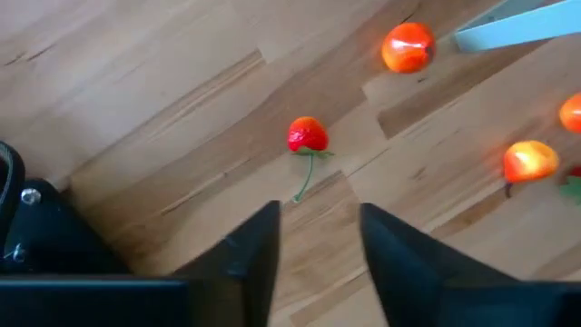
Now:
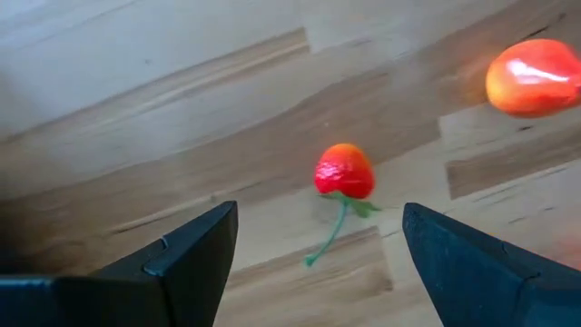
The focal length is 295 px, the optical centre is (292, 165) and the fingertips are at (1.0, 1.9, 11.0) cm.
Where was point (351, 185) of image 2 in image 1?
[312, 141]
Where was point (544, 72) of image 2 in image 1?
[409, 43]
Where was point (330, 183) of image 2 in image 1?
[298, 143]
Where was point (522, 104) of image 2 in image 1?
[404, 65]
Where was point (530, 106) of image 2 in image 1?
[409, 65]
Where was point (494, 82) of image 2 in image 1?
[387, 55]
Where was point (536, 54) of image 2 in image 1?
[403, 34]
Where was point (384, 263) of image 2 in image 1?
[354, 196]
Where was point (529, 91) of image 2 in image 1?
[405, 56]
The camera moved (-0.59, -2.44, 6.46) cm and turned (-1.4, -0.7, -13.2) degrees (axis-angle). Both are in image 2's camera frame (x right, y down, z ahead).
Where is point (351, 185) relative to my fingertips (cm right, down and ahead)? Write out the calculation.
Match in image 1: (312, 141)
Lens distortion: small
With the camera's turn undone = (312, 141) rotated by (1.4, 0.7, 13.2) degrees = (321, 139)
Parallax in y = 139 - 185 = -46 px
Pixels from centre = 139 - 165 = -26 px
Depth = (focal length * move down - pixels from centre * move ahead) / parallax = (295 * (-2.44) - (-26) * 6.46) / (-46) = (-719.8 - (-167.96)) / (-46) = -551.84 / (-46) = 12.0 cm
Right of the camera = (x - centre x) * depth / focal length = (351 - 292) * 12.0 / 295 = 2.4 cm
Down from the camera = (y - centre y) * depth / focal length = (185 - 165) * 12.0 / 295 = 0.8 cm
Offset = (right, down, depth) - fingertips = (2.4, 0.8, 12.0) - (1.0, 1.9, 11.0) = (1.4, -1.1, 1.0) cm
Between the fingers? maybe
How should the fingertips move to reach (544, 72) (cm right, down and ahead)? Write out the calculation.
Match in image 1: (409, 43)
Lens distortion: small
With the camera's turn undone = (409, 43) rotated by (1.4, 0.7, 13.2) degrees = (440, 65)
Parallax in x = 440 - 544 = -104 px
Pixels from centre = 440 - 292 = 148 px
Depth = (focal length * move right - pixels from centre * move ahead) / parallax = (295 * (-0.59) - 148 * 6.46) / (-104) = (-174.05 - 956.08) / (-104) = -1130.13 / (-104) = 10.9 cm
Right of the camera = (x - centre x) * depth / focal length = (544 - 292) * 10.9 / 295 = 9.3 cm
Down from the camera = (y - centre y) * depth / focal length = (72 - 165) * 10.9 / 295 = -3.4 cm
Offset = (right, down, depth) - fingertips = (9.3, -3.4, 10.9) - (1.0, 1.9, 11.0) = (8.3, -5.3, -0.1) cm
Between the fingers? no
